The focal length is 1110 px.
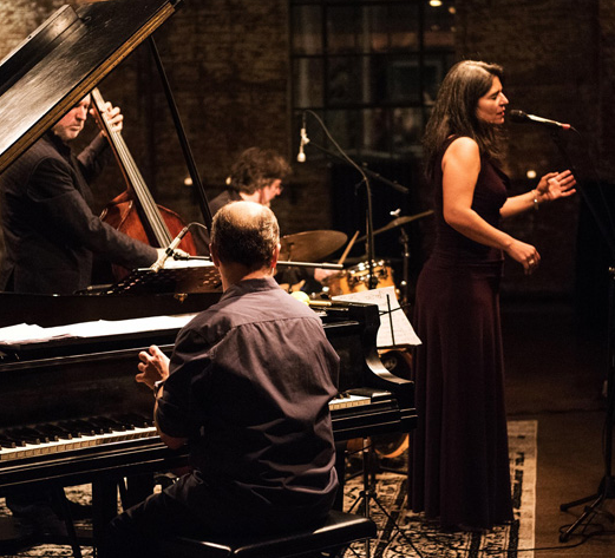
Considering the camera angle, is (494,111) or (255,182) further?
(255,182)

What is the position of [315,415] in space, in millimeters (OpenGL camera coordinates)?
(20, -327, -2649)

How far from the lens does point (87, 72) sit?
10.1 ft

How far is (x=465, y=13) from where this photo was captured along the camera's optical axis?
11.9m

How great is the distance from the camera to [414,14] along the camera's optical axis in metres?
12.2

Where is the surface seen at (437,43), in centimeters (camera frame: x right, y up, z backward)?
(143, 260, -1220)

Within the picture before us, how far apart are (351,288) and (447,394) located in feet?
4.23

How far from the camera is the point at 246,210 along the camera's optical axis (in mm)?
2655

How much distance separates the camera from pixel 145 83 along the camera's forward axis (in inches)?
472

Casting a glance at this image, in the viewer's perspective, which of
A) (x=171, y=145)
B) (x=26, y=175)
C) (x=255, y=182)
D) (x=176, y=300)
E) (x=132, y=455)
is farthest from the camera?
(x=171, y=145)

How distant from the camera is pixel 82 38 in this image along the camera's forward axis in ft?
11.2

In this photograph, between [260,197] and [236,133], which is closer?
[260,197]

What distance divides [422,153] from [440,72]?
0.95 meters

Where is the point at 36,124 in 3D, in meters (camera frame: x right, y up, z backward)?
(-0.72, 0.41, -2.93)

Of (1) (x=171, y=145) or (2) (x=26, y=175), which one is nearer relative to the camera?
(2) (x=26, y=175)

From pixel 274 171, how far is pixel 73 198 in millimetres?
1938

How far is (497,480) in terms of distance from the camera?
176 inches

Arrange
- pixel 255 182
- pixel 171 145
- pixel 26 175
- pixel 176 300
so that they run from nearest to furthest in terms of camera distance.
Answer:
1. pixel 176 300
2. pixel 26 175
3. pixel 255 182
4. pixel 171 145

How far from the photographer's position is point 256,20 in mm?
12063

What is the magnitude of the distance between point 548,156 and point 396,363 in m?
6.73

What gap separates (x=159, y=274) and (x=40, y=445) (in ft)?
2.76

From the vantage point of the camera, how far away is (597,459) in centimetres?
567

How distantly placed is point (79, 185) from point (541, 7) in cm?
836
